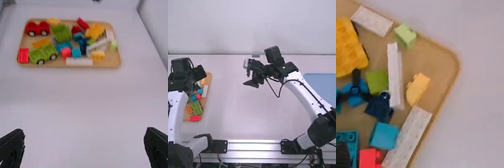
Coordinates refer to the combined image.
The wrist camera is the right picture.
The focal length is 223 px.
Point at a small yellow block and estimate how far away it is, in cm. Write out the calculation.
Pixel: (417, 88)
Endpoints: (407, 102), (424, 75)
Size in the image = sqrt((424 - 407)^2 + (102 - 75)^2) = 32 px
Actual size ≈ 4.8 cm
Depth = focal length * actual size / size in the image = 223 * 4.8 / 32 = 33.4 cm
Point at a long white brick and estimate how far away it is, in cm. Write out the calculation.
Pixel: (408, 141)
Endpoints: (398, 136), (417, 145)
Size in the image = sqrt((417 - 398)^2 + (145 - 136)^2) = 21 px
Actual size ≈ 3.0 cm
Depth = focal length * actual size / size in the image = 223 * 3.0 / 21 = 31.9 cm
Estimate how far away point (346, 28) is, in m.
0.349
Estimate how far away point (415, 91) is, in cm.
32.6
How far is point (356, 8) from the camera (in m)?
0.389
